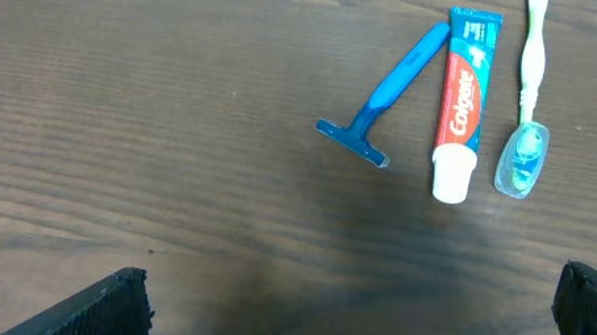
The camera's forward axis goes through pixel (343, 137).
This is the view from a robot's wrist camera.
1. Report the vector from the camera to the blue ridged handle as three numbers in cm, with axes x right, y down, z forward.
(3.0, -3.1, 23.8)
2. Give three numbers, x, y, z, in cm: the position of the toothpaste tube relative to the camera, with axes x right, y down, z forward.
(8.4, -7.1, 27.1)
